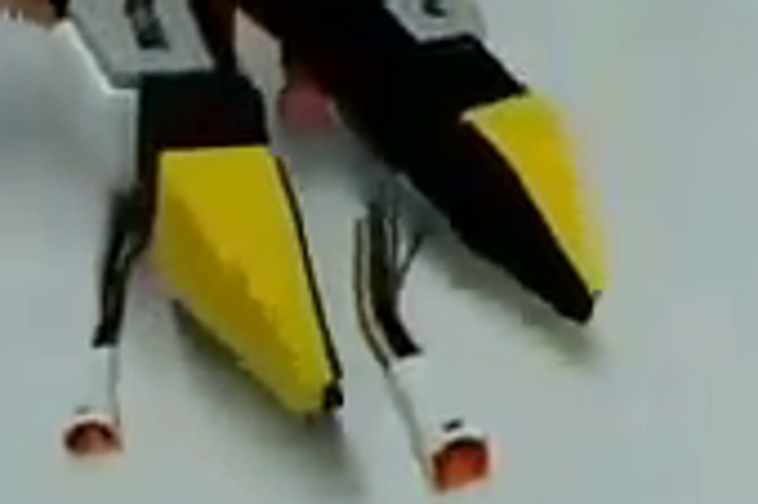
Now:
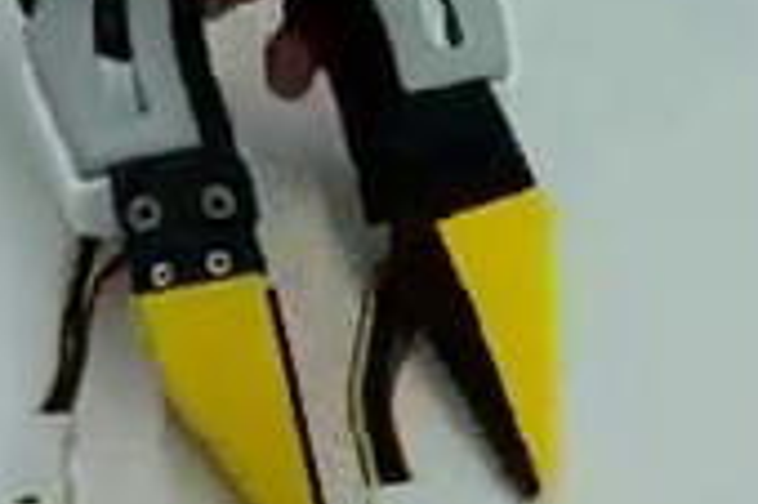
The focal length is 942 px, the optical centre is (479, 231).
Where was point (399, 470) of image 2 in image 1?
[411, 349]
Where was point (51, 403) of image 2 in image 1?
[97, 340]
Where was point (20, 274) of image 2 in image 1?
[57, 257]
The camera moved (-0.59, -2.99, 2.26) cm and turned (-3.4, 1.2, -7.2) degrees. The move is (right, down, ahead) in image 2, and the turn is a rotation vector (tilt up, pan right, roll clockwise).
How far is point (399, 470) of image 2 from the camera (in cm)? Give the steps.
Same point in image 1: (411, 349)
Lens distortion: small
Corrected for the turn = (411, 349) rotated by (3.4, -1.2, 7.2) degrees = (381, 282)
Disparity in y = 282 - 470 = -188 px
Pixels from centre = 282 - 231 = 51 px
Depth = (focal length × move down - pixels from centre × move ahead) / disparity = (942 × (-2.99) - 51 × 2.26) / (-188) = (-2816.58 - 115.26) / (-188) = -2931.84 / (-188) = 15.6 cm
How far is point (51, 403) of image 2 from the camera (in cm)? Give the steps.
Same point in image 1: (97, 340)
Lens distortion: too large to triangulate
Depth ≈ 16.2 cm
